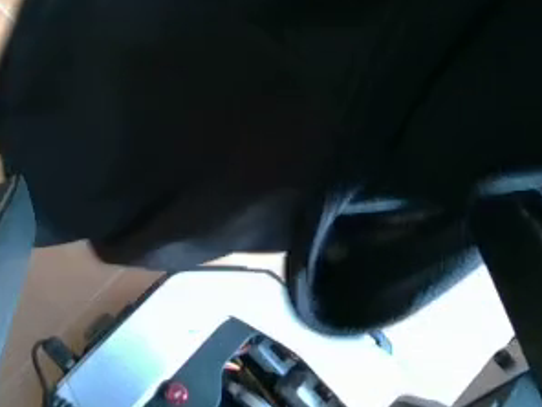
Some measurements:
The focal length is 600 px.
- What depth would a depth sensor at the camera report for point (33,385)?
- Looks like 100.1 centimetres.
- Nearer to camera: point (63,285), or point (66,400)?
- Point (66,400), I think.
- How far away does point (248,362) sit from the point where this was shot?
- Its depth is about 100.9 centimetres.
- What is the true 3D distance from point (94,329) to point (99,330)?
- Close to 1.1 centimetres.
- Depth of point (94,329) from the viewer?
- The camera is 105.5 centimetres from point (94,329).
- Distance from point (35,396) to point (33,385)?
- It comes to 1.9 centimetres.
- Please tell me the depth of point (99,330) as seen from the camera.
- Depth: 105.6 centimetres.
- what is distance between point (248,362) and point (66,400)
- Just about 30.5 centimetres.
